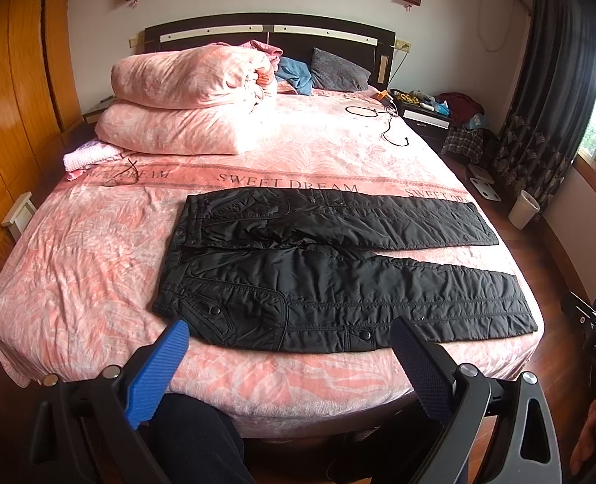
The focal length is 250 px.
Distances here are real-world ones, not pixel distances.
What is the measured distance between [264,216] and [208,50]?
64.0 centimetres

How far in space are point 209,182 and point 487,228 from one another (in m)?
0.938

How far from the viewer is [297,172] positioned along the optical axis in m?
0.764

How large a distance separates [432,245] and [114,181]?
3.251 ft

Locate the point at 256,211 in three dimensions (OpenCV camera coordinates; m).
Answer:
(-0.099, -0.072, 0.591)

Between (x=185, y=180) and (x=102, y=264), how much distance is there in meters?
0.351

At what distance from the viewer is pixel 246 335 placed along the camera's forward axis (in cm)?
40.2

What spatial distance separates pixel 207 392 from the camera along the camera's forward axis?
0.326 meters

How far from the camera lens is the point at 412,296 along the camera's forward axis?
0.482 m

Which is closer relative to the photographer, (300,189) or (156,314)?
(156,314)

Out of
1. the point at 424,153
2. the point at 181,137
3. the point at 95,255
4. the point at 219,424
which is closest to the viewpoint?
the point at 219,424

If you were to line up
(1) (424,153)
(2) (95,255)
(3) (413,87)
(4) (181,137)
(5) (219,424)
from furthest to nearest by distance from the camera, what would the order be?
(3) (413,87)
(1) (424,153)
(4) (181,137)
(2) (95,255)
(5) (219,424)

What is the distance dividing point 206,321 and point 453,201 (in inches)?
33.49

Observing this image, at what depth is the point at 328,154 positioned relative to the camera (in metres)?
0.864

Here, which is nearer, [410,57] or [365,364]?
[365,364]

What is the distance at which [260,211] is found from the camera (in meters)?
0.592

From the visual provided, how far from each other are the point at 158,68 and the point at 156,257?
0.690 m

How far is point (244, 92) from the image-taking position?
788mm

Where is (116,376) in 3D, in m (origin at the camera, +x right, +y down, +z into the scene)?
(-0.066, 0.049, 0.064)

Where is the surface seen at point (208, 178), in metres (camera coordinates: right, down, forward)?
(-0.265, -0.192, 0.702)

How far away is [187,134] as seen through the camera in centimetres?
72.7

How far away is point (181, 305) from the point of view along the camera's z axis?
0.414 m
